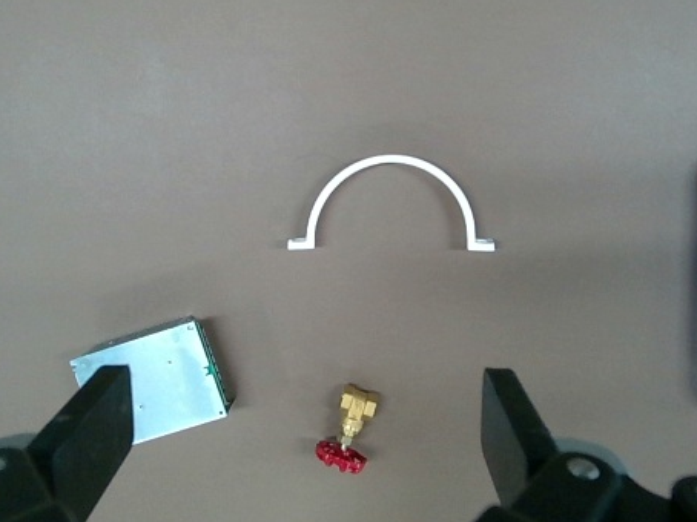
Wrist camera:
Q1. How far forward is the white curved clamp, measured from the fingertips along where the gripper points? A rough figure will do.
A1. 406 millimeters.

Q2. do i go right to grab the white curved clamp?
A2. No.

